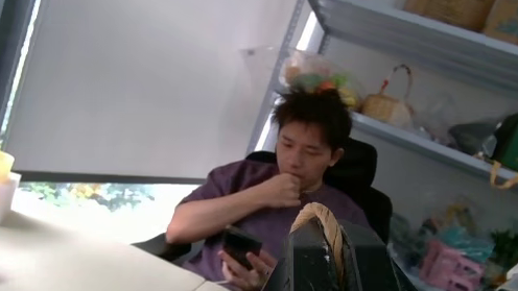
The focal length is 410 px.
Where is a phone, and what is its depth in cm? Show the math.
Position in the image: (239, 243)
Opposite edges: (222, 238), (253, 254)
Size in pixels = √((253 - 222)² + (254 - 238)²) = 35 px
Actual size ≈ 7.3 cm
Distance from the camera = focal length × actual size / size in pixels = 410 × 7.3 / 35 = 85.5 cm
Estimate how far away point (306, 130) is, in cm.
100.8
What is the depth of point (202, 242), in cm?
107.8
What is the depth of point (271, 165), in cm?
112.2
